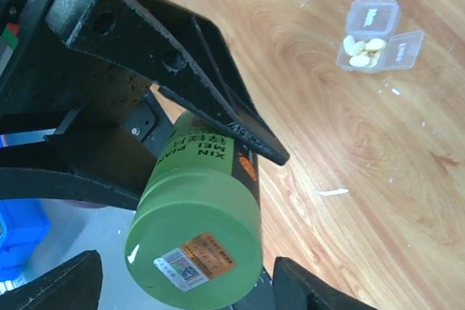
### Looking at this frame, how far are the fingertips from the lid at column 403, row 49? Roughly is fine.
Around 28 centimetres to the lid at column 403, row 49.

